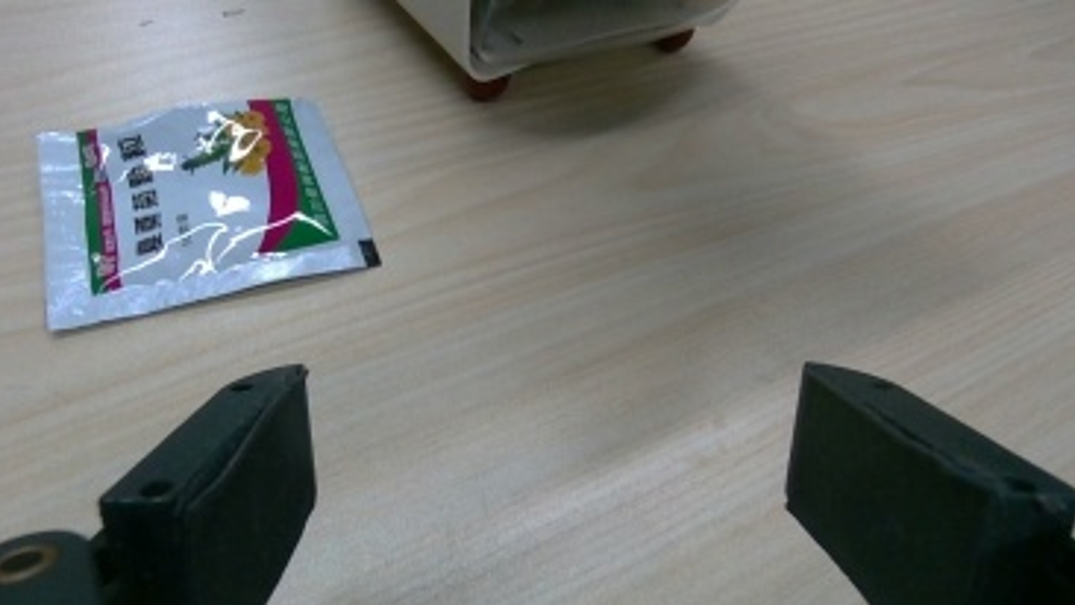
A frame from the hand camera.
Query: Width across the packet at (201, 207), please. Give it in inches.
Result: That'd be about 3.2 in.
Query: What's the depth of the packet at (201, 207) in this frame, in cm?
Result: The camera is 17.7 cm from the packet at (201, 207).
